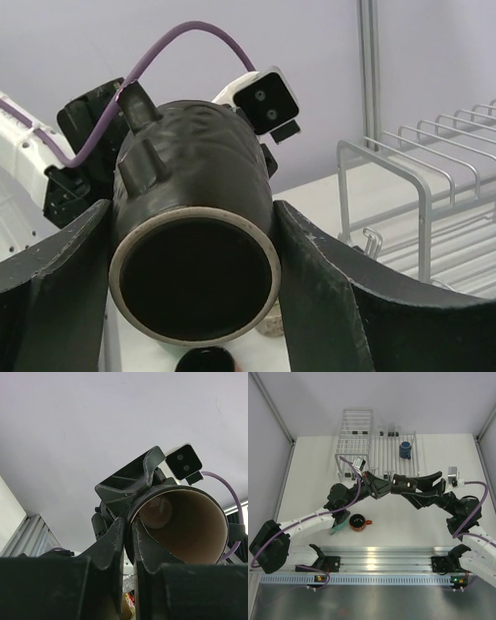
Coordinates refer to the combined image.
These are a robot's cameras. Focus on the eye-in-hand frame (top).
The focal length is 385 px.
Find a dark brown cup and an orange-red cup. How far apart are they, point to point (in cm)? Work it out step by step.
Dark brown cup: pixel (196, 174), depth ~ 11.7 cm
Orange-red cup: pixel (206, 371), depth ~ 45.7 cm
Gap in the image plane ~ 25.1 cm
Depth gap = 45.7 - 11.7 = 34.0 cm
Distance = sqrt(gap in the image plane**2 + depth gap**2) = sqrt(25.1**2 + 34.0**2) = 42.3 cm
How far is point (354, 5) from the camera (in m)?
0.85
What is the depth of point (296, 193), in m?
0.86
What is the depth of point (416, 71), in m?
0.78
